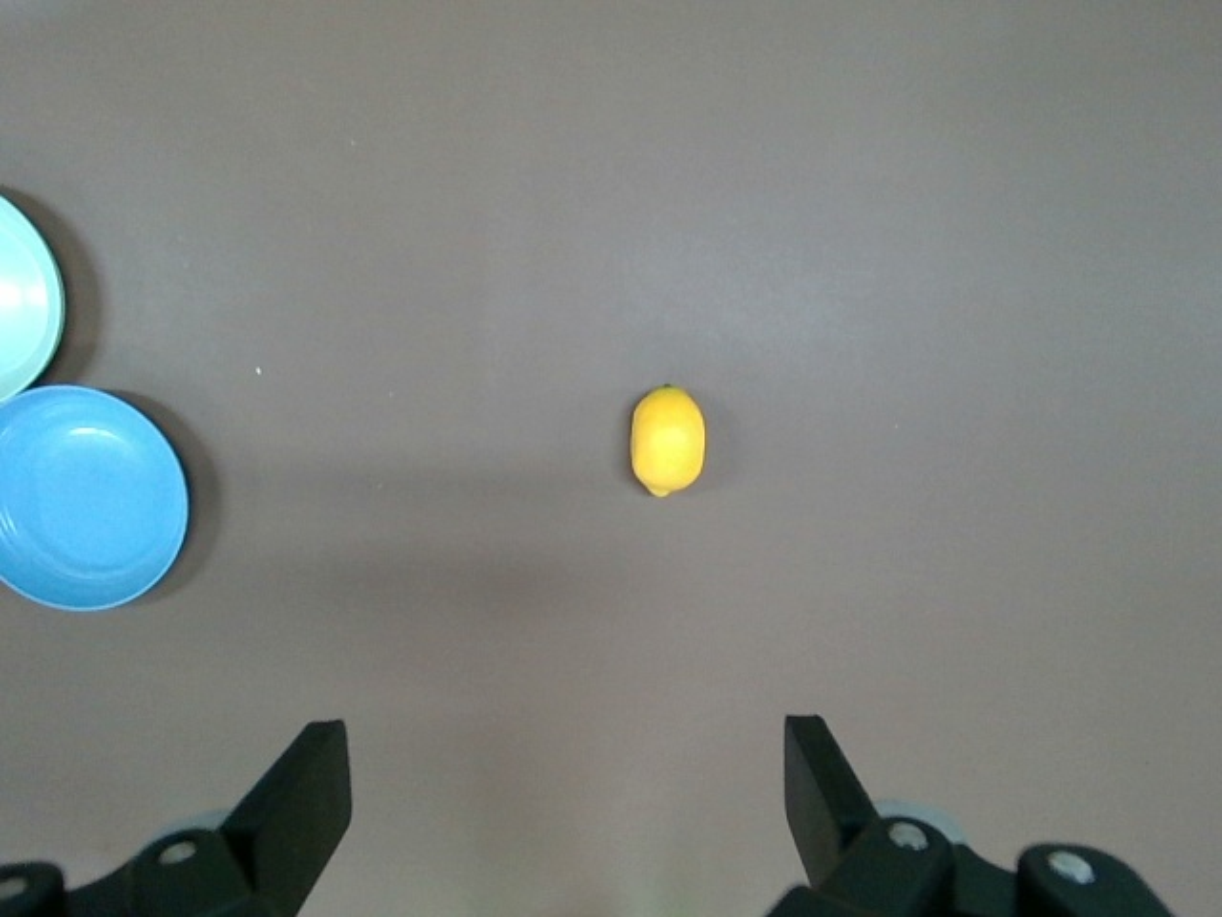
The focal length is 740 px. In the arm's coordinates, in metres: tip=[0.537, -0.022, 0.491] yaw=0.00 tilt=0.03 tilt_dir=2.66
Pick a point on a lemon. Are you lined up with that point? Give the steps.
Lemon: at (669, 421)
Going straight down, the gripper lands at: (613, 473)
Gap right in the picture ≈ 0.045 m
Gap up in the picture ≈ 0.048 m
Picture right, in the arm's axes = (cos(yaw), sin(yaw)) = (cos(0.00), sin(0.00)) = (1.000, 0.000)
Picture up, in the arm's axes = (-sin(yaw), cos(yaw)) = (0.000, 1.000)
Move = gap right · picture right + gap up · picture up = 0.045 · (1.000, 0.000) + 0.048 · (0.000, 1.000) = (0.045, 0.048) m
Target = tip + move = (0.537, -0.022) + (0.045, 0.048) = (0.582, 0.026) m
Length of the move = √(0.045² + 0.048²) = 0.066 m
Lined up (within 0.02 m)? 0.066 ≥ 0.02, so no
